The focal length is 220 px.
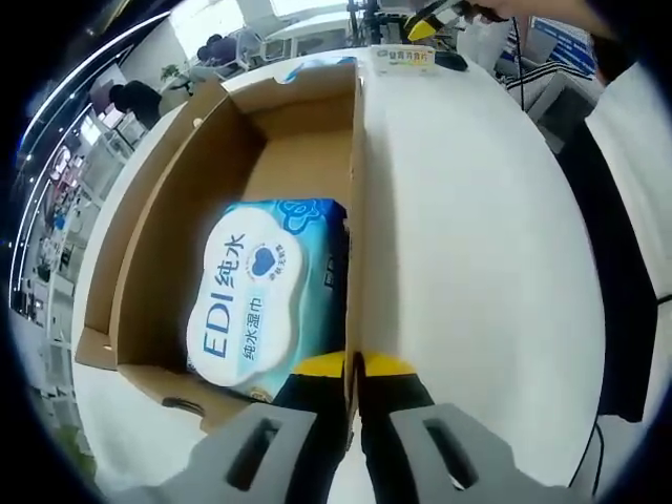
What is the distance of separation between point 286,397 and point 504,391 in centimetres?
16.1

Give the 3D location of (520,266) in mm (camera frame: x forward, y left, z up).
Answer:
(152, -150, -9)

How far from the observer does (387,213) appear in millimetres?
188

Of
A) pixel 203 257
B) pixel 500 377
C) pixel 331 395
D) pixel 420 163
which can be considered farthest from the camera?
pixel 420 163

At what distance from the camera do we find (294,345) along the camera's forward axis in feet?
0.333

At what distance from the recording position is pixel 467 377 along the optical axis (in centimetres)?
12.8

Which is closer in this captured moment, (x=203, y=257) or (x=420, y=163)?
(x=203, y=257)

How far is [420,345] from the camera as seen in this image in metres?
0.143

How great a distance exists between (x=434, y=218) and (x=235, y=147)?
0.222 meters

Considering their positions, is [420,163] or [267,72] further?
[267,72]

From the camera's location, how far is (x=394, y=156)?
21.5cm

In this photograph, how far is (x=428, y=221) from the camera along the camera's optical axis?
0.180 m

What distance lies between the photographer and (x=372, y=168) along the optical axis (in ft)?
0.691

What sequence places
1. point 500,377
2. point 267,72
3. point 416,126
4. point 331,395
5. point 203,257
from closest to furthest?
point 331,395 → point 500,377 → point 203,257 → point 416,126 → point 267,72

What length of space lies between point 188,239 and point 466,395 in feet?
0.829

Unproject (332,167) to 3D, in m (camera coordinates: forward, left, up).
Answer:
(0.216, 0.017, 0.091)

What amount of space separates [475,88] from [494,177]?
25.5 cm

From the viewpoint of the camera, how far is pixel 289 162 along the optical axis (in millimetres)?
230

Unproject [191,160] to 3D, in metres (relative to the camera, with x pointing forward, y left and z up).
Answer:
(0.148, 0.141, 0.086)

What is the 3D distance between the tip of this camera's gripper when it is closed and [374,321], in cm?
3.7

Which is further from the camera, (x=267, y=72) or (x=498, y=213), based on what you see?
(x=267, y=72)

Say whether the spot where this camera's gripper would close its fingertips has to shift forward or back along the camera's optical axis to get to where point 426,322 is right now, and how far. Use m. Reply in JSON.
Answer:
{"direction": "forward", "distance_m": 0.025}

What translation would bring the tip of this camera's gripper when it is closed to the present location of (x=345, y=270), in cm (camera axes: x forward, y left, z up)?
(2.4, -0.1, 4.1)

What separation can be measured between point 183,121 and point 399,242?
33.1 centimetres

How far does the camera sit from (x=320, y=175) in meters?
0.213

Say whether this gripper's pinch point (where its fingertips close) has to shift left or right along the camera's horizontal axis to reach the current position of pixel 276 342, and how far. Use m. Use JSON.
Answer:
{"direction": "left", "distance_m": 0.033}

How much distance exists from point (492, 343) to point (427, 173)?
0.166 meters
